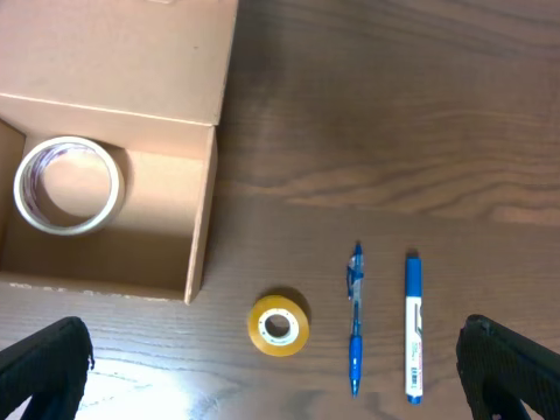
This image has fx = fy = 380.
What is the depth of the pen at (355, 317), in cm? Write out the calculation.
Actual size ≈ 14.6 cm
Opposite edges: (355, 245), (355, 397)
Size in pixels = 397 - 245 = 152 px
Depth = focal length * actual size / size in pixels = 380 * 14.6 / 152 = 36.5 cm
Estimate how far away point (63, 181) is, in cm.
36.1
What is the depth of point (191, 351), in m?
0.36
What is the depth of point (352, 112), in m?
0.41
